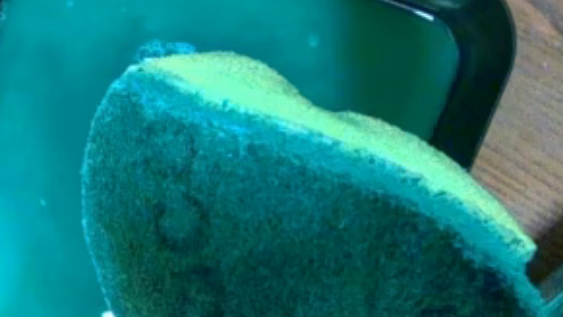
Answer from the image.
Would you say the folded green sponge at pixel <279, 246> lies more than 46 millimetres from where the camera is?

yes

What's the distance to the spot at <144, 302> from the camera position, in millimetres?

75

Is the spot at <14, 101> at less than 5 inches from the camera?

no

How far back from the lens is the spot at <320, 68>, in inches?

9.6

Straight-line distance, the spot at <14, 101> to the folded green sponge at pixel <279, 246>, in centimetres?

20.5

